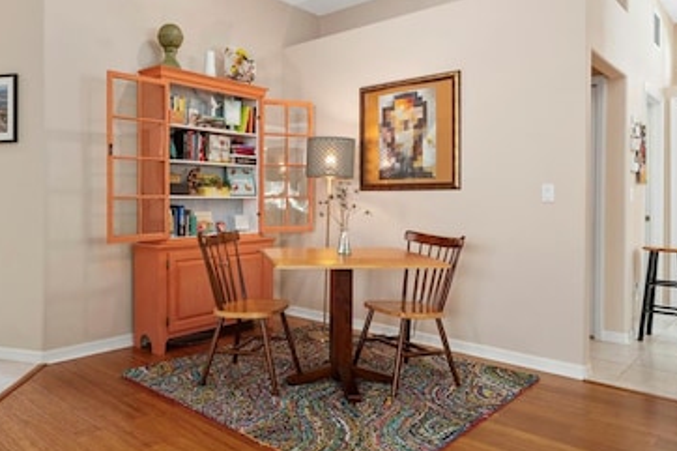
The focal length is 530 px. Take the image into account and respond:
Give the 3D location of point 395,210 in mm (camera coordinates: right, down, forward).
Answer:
(426, -133, 4384)

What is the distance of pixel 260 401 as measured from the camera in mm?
2898

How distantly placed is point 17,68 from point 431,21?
3.02 m

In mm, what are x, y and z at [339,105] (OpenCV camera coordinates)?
(-15, -1070, 4689)

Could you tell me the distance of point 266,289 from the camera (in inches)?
173

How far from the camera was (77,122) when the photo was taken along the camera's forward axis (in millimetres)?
3408

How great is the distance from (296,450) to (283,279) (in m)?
2.83

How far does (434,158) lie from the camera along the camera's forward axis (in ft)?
13.6

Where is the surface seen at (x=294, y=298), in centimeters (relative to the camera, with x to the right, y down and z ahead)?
(-45, 68, 510)

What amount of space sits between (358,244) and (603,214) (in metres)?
1.91

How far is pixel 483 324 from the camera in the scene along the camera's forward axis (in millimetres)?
3965

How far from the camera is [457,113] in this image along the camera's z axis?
4.01 meters

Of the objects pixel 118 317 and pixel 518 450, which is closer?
pixel 518 450

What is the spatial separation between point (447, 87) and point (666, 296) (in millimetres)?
3304

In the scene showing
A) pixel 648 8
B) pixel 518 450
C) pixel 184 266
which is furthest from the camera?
pixel 648 8

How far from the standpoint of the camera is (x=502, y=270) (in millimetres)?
3873

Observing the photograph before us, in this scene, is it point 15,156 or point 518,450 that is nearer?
point 518,450

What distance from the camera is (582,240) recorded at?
356 centimetres

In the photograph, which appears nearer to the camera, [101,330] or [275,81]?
[101,330]

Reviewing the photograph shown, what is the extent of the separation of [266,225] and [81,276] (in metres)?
1.76

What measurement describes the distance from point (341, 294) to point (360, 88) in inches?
81.2

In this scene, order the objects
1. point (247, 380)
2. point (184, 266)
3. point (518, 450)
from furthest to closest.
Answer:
point (184, 266) → point (247, 380) → point (518, 450)

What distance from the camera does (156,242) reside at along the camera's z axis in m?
3.65
